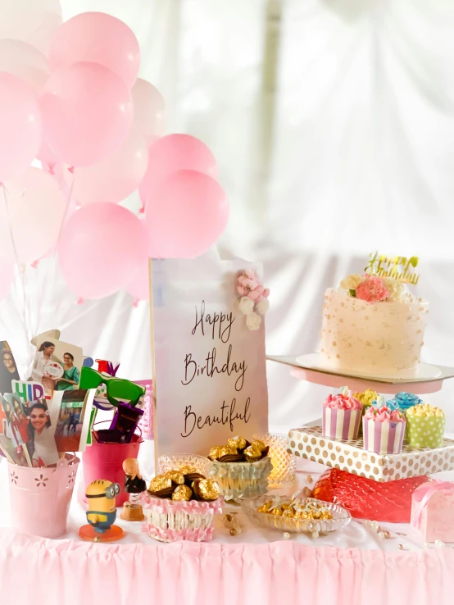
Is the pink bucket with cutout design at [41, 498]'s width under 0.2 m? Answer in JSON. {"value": true}
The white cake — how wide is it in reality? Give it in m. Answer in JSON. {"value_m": 0.17}
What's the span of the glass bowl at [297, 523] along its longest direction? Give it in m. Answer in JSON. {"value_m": 0.15}
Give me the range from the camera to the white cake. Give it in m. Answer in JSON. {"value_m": 1.88}
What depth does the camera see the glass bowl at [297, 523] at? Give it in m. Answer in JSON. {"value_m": 1.48}
